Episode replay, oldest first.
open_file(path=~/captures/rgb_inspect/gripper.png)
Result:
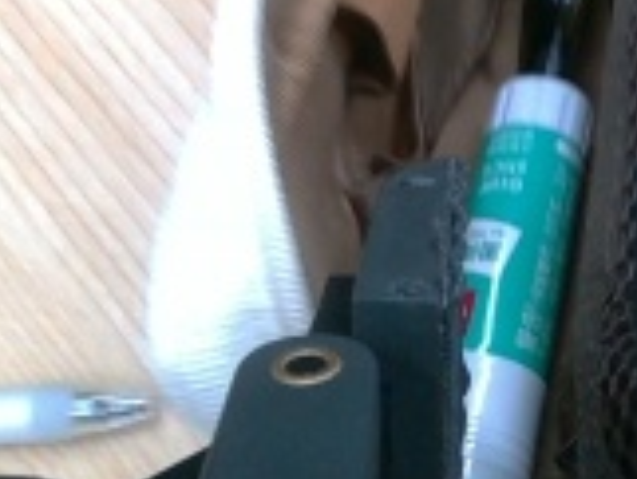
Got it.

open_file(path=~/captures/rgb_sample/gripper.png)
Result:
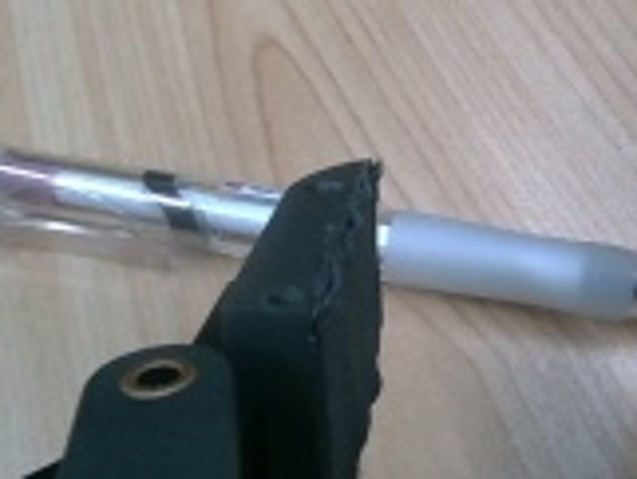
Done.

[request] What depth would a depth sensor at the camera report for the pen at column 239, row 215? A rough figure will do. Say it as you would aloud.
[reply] fourteen centimetres
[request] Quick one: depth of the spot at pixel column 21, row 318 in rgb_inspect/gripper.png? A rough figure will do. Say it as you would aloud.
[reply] twenty-one centimetres
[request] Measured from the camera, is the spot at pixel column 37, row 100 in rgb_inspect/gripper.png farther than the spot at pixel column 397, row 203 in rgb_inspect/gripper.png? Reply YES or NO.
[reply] YES
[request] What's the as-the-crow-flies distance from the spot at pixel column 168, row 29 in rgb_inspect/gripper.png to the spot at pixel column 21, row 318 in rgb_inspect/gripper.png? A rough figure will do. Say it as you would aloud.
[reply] nine centimetres
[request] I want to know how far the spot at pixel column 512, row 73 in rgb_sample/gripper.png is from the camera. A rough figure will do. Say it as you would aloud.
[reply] sixteen centimetres
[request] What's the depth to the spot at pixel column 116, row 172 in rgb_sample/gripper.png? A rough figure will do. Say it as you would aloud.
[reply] fifteen centimetres
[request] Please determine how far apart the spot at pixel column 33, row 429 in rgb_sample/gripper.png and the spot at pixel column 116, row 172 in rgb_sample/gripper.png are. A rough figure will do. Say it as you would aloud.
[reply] four centimetres
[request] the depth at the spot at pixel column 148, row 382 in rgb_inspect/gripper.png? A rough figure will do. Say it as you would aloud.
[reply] twenty centimetres
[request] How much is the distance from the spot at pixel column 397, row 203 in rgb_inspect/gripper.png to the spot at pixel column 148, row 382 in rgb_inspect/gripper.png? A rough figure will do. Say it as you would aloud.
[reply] twelve centimetres
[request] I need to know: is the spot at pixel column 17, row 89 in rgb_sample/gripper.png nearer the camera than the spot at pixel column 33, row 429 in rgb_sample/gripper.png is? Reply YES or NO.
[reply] NO
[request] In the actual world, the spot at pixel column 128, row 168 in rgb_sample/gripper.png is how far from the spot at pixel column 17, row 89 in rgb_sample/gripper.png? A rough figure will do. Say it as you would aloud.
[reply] four centimetres
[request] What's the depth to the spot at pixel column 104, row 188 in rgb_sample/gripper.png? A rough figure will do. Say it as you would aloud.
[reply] fifteen centimetres
